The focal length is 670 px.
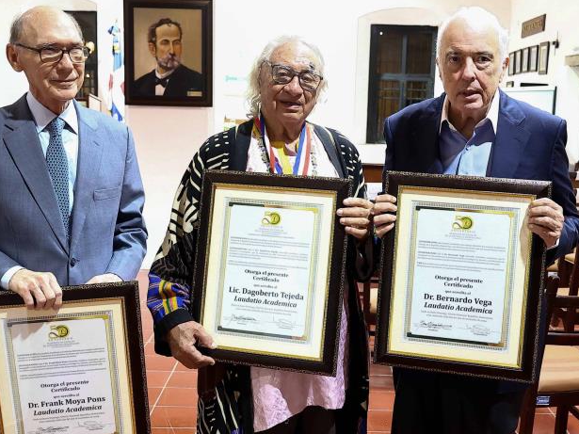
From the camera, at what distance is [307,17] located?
38.7 ft

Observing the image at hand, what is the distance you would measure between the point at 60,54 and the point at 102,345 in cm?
74

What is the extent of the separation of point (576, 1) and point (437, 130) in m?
7.95

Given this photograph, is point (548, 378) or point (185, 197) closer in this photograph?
point (185, 197)

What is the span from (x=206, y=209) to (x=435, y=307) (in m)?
0.61

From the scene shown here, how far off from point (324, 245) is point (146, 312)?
3851mm

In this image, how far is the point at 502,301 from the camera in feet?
5.44

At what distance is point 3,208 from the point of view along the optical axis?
1.70m

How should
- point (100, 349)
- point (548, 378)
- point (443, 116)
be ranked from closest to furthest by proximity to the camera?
point (100, 349)
point (443, 116)
point (548, 378)

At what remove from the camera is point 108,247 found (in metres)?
1.84

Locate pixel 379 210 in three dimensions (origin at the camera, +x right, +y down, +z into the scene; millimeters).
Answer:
(217, -16, 1648)

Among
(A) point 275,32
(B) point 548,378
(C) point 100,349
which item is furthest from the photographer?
(A) point 275,32

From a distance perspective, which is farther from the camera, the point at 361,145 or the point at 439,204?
the point at 361,145

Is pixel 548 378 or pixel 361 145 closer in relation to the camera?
pixel 548 378

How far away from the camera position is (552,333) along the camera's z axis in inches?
105

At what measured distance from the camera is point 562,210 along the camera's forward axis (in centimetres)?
179

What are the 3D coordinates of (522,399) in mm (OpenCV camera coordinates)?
(651, 513, 1949)

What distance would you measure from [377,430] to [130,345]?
2.13 meters

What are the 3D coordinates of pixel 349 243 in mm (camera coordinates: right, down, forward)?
(151, 67, 1721)

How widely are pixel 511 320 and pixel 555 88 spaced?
7.89m

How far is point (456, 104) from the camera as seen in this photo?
1787mm

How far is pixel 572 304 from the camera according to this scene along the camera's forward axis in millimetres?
2639

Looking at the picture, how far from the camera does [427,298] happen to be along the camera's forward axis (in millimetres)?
1676
